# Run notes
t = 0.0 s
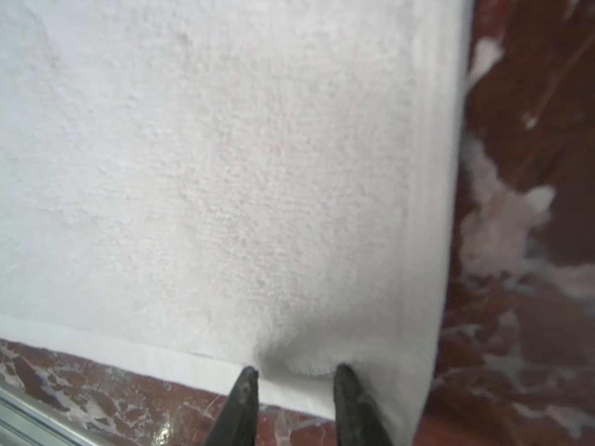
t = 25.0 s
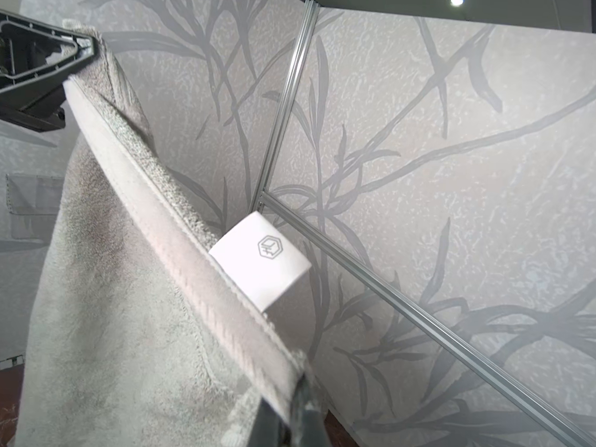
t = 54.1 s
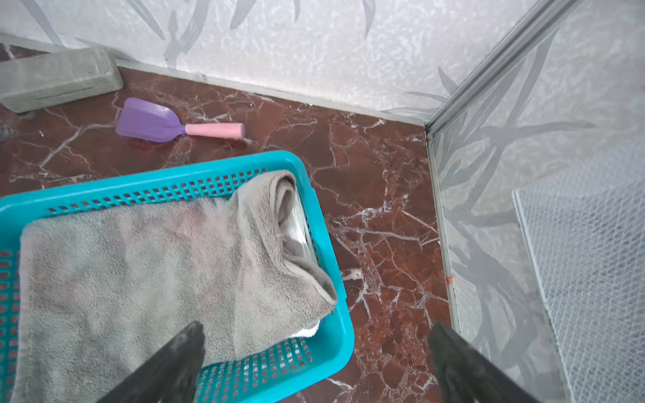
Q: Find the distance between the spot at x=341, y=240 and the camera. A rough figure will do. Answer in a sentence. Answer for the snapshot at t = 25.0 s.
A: The estimated depth of the spot at x=341, y=240 from the camera is 854 millimetres.
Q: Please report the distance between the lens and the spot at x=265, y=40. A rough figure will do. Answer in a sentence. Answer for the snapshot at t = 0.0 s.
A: The spot at x=265, y=40 is at a depth of 64 millimetres.
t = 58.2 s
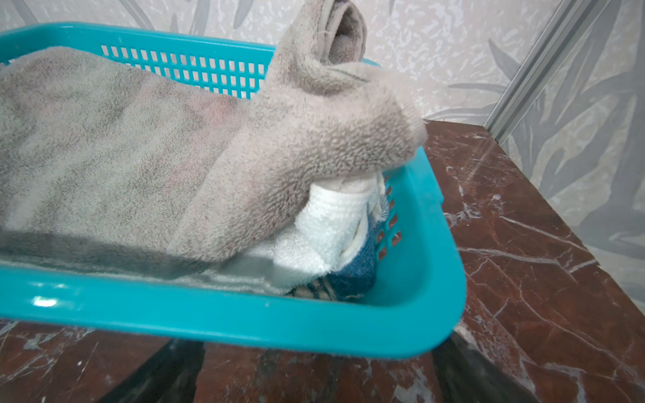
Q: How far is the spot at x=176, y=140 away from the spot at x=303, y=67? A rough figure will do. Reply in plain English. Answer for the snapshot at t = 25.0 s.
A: Straight-line distance, the spot at x=176, y=140 to the spot at x=303, y=67: 433 millimetres.
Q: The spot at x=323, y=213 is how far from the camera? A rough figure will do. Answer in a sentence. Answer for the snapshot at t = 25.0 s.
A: The distance between the lens and the spot at x=323, y=213 is 891 millimetres.
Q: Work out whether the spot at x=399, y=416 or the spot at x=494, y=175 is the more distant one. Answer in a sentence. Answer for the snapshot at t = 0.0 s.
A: Comparing how far the spot at x=399, y=416 and the spot at x=494, y=175 are from the camera, the farther is the spot at x=399, y=416.
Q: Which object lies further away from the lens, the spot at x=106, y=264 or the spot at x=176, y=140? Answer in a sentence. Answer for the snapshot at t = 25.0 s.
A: Between the spot at x=176, y=140 and the spot at x=106, y=264, the one that lies farther from the camera is the spot at x=176, y=140.
